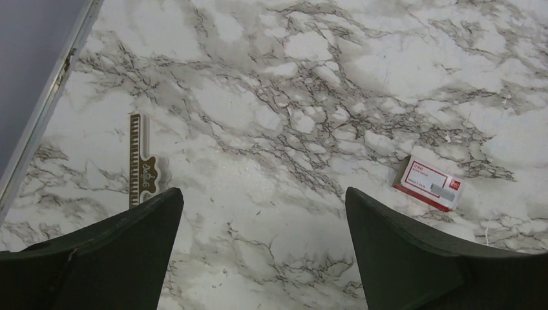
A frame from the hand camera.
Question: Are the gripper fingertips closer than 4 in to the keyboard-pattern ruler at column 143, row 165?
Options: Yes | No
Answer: No

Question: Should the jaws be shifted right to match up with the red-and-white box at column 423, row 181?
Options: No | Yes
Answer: Yes

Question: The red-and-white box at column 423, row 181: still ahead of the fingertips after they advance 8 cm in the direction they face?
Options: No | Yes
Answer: Yes

